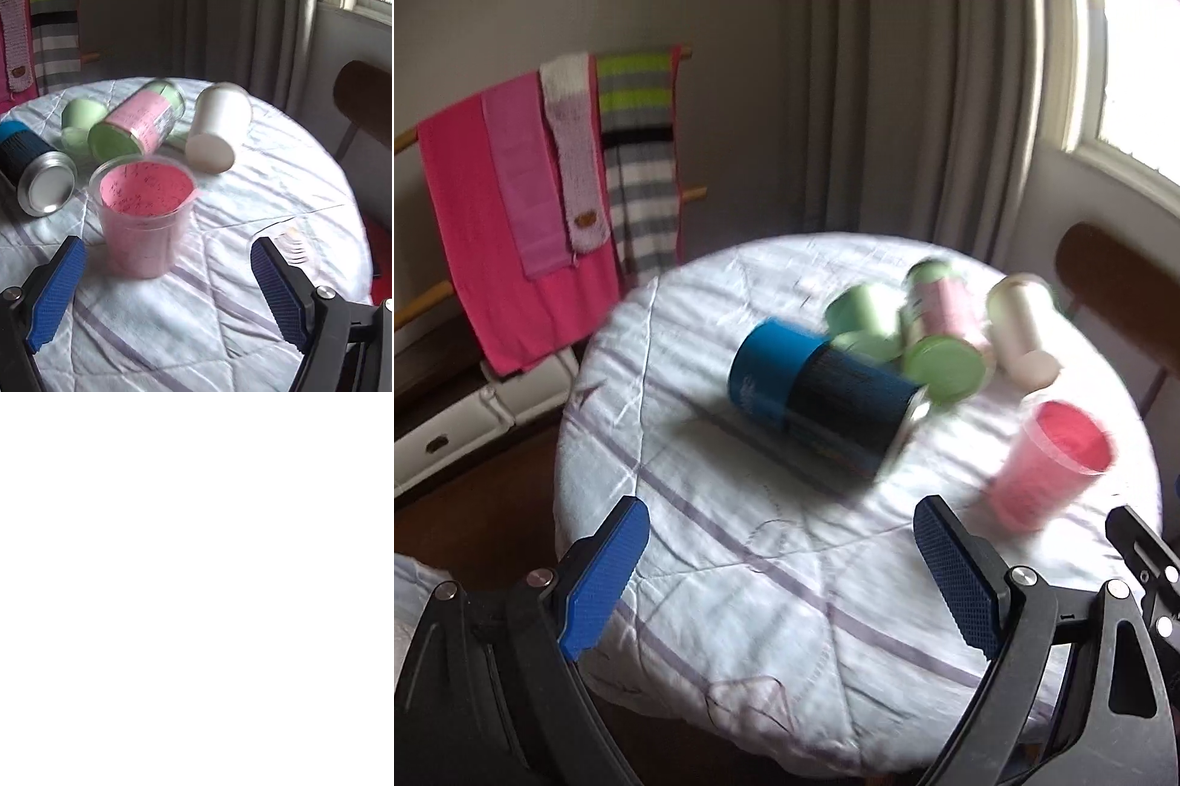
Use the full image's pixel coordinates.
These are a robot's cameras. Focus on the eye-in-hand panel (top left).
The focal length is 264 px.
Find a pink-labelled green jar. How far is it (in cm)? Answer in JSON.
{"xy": [138, 126], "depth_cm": 25.8}
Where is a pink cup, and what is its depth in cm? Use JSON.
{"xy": [144, 217], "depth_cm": 14.8}
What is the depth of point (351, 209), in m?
0.24
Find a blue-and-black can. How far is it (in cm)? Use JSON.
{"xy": [30, 164], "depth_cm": 20.3}
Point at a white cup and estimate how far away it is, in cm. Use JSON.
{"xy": [216, 133], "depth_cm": 25.3}
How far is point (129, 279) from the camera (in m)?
0.18
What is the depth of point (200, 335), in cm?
14.9
